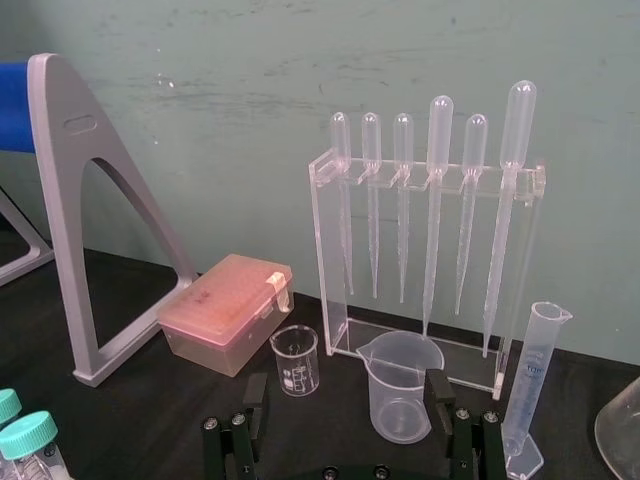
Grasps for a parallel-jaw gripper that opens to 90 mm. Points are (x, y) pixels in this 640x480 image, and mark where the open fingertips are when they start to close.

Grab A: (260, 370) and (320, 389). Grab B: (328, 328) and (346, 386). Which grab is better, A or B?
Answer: A

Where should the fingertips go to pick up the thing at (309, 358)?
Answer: [[266, 341], [329, 393]]

